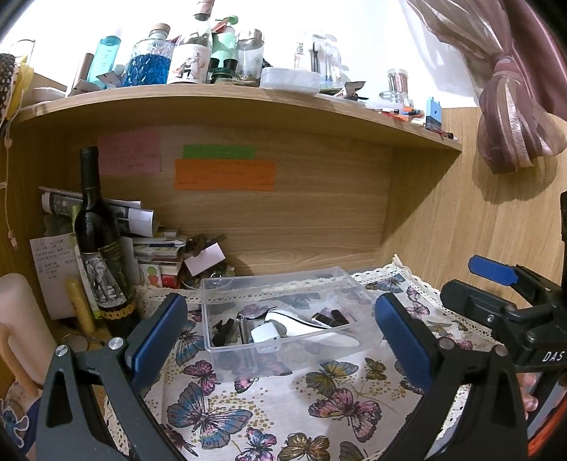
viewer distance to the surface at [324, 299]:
45.0 cm
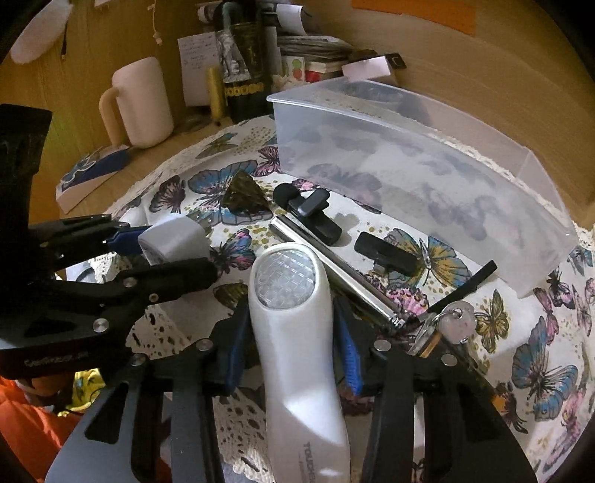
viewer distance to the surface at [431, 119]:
21.5 cm
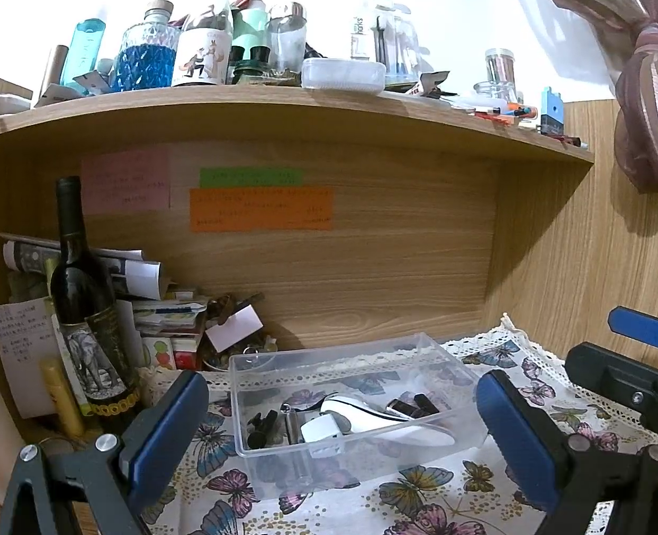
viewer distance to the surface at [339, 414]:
31.8 cm
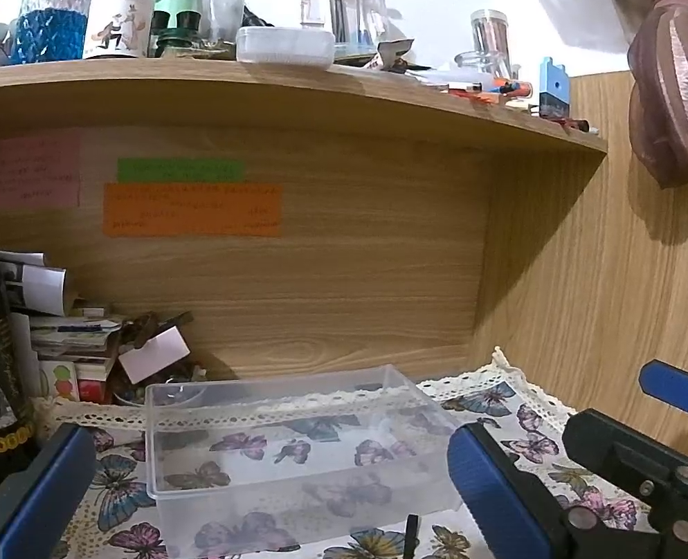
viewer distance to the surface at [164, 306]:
47.2 cm
